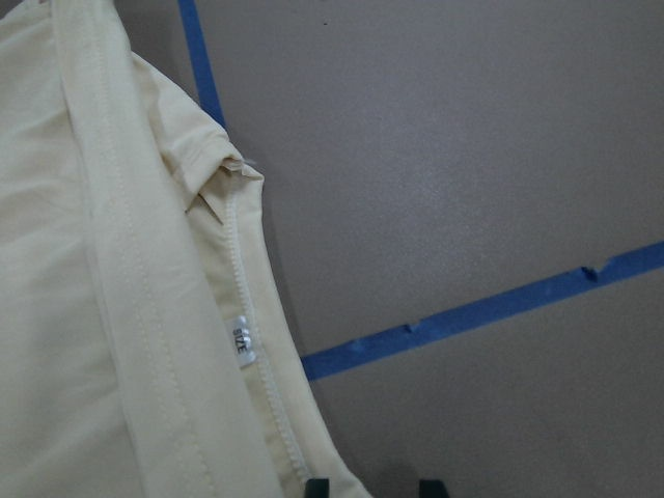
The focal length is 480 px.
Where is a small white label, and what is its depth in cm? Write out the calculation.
Position in the image: (239, 329)
Endpoints: (234, 319), (250, 363)
Size in pixels = √((250 - 234)² + (363 - 319)²) = 47 px
True size ≈ 1.9 cm
Distance = focal length · true size / size in pixels = 480 · 1.9 / 47 = 19.4 cm
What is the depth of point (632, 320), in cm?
17.9
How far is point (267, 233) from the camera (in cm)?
21.5
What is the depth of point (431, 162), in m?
0.223
